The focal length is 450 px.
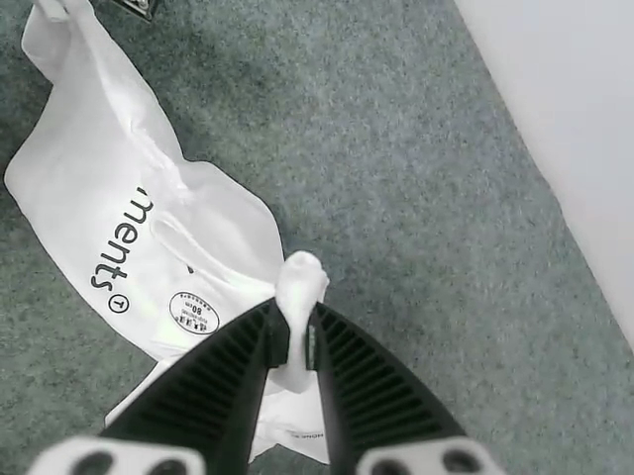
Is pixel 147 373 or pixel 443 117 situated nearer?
pixel 147 373

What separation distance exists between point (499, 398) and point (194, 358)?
1.200 feet

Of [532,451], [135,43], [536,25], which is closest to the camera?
[135,43]

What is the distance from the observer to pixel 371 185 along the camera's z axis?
13.80 inches

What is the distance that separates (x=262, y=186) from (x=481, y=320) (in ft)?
0.735

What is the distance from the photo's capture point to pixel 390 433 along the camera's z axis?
0.084 m

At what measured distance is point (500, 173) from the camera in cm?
40.2

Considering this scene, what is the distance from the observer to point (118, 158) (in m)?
0.233

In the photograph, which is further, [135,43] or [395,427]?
[135,43]

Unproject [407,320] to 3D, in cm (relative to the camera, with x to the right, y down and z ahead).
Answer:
(6.6, 6.6, 36.1)

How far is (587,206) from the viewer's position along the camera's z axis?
42.3 cm

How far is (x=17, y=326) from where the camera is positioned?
0.847 ft

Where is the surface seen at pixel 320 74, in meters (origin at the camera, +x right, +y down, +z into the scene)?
(-0.004, -0.122, 0.334)

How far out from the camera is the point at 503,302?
1.315 ft

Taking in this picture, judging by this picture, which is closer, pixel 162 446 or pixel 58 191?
pixel 162 446

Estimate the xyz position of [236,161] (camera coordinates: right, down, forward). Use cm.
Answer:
(-6.2, -5.3, 30.9)

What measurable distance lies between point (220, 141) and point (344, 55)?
119mm

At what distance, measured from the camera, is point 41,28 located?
0.725 feet

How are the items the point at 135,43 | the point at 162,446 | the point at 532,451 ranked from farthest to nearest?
the point at 532,451 → the point at 135,43 → the point at 162,446

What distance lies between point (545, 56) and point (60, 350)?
41.6cm

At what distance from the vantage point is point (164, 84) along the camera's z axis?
292mm

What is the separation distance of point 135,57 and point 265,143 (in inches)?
3.84
